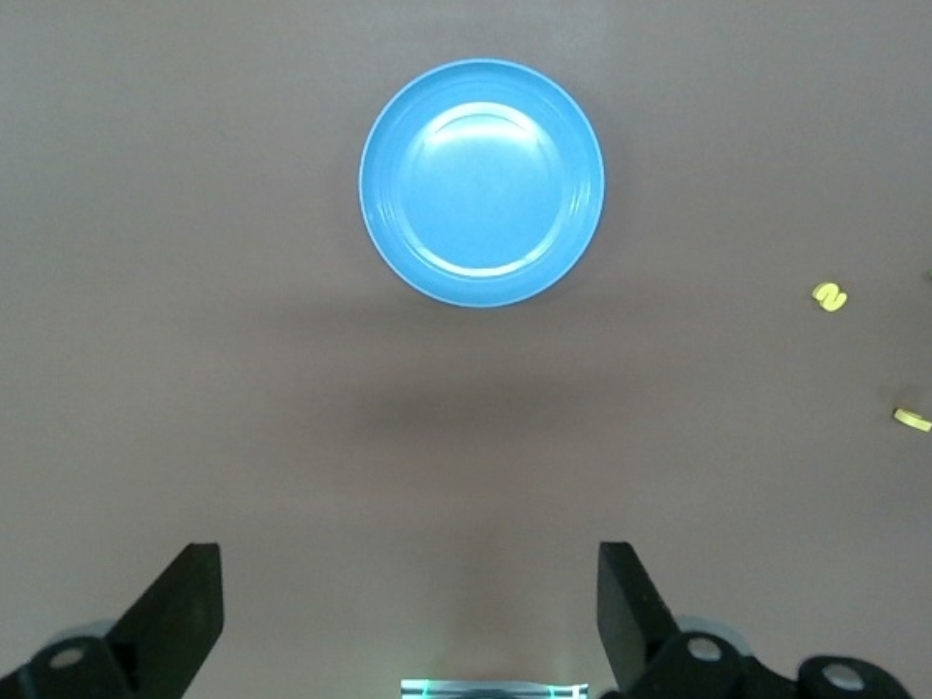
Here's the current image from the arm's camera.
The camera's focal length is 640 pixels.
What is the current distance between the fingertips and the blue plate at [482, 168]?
Distance from the fingertips to the blue plate: 41.0 centimetres.
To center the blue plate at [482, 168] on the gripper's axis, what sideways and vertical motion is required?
It's 3.5 centimetres right and 15.1 centimetres up in the gripper's frame.
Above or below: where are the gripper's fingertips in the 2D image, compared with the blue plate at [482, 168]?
In the 2D image, the gripper's fingertips are below the blue plate at [482, 168].
